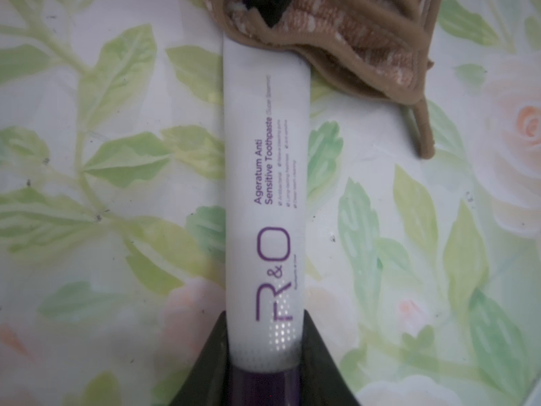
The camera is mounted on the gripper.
So how far away from us is the white toothpaste tube seen at (266, 175) in this picture, in millimeters? Answer in JSON.
Answer: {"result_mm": 93}
From the camera's point of view, how much farther is the point at (372, 183) than the point at (282, 268), in millimeters? Answer in JSON.
Answer: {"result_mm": 30}
How much farther from the viewer is the point at (514, 50) than the point at (210, 316), in millimeters? Answer in JSON.
Answer: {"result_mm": 51}
Checking: how far is the point at (312, 285) from my camera right now, in millimeters? Answer in JSON.
Answer: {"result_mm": 103}
I need to know: is the point at (375, 116) over 90 mm from the camera? Answer in JSON.
Answer: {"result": true}
camera to the point at (280, 157) distance pls
Use millimeters. Answer in JSON.
Answer: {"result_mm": 96}
